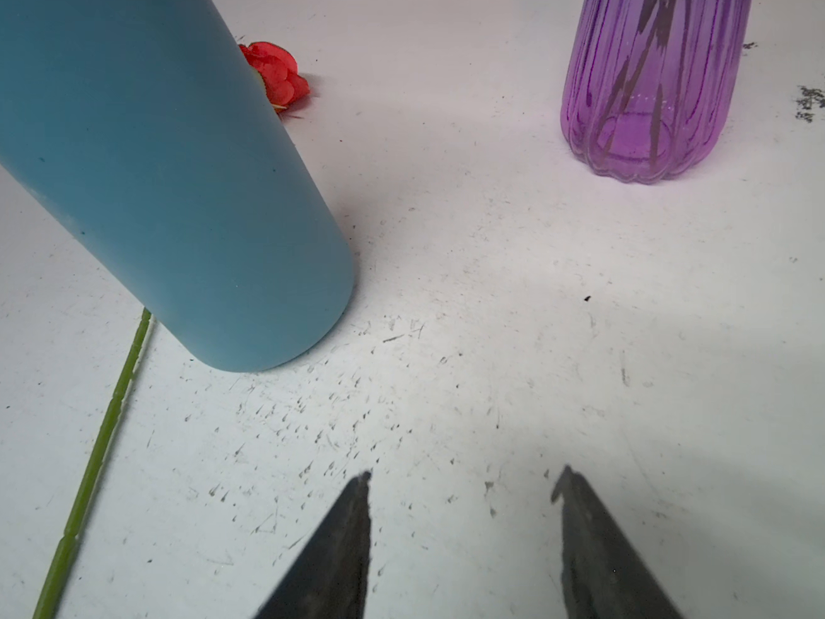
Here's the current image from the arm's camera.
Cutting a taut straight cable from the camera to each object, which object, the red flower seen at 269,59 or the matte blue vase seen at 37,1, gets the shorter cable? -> the matte blue vase
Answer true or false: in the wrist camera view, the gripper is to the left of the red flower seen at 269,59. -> false
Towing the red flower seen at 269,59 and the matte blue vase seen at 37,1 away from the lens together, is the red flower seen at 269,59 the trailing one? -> no
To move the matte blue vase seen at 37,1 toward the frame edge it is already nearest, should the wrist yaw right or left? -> right
